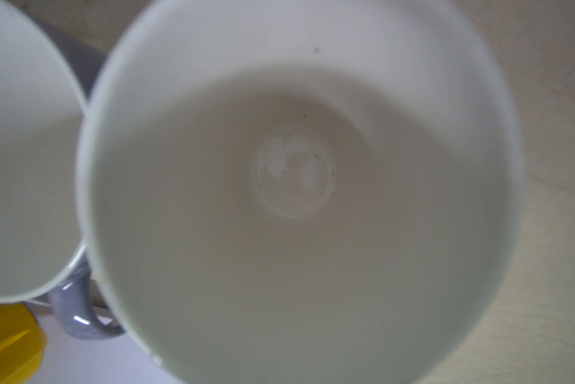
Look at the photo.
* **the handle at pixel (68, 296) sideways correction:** left by 8.0 cm
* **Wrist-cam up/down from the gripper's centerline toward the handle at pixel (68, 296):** up
